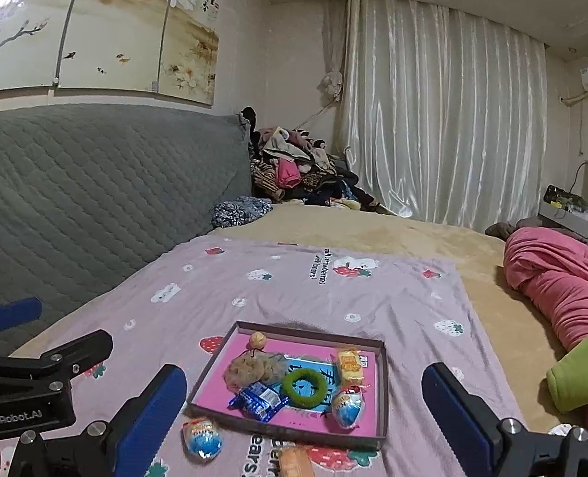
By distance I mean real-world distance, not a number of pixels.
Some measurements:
(1) Tell me the distance between point 314,109 and point 530,289.
Solution: 97.5 in.
(2) Tell me the distance between point 526,176 and point 253,269.
Solution: 117.5 in.
(3) Tell me the distance between point 251,404 and point 198,310.
Solution: 12.8 in.
(4) Need depth of point 530,289 from the camera.
Solution: 26.6 in.
(5) What's the distance to point 314,109 from the camera position?
Solution: 103.5 in.
(6) Which object lies further away from the lens, point 253,269 or point 198,310?
Solution: Point 253,269.
(7) Measured from the camera, is point 251,404 farther than point 551,290? (yes/no)
Solution: No.
(8) Could you estimate how far point 526,176 is from the camera?
Solution: 87.5 in.
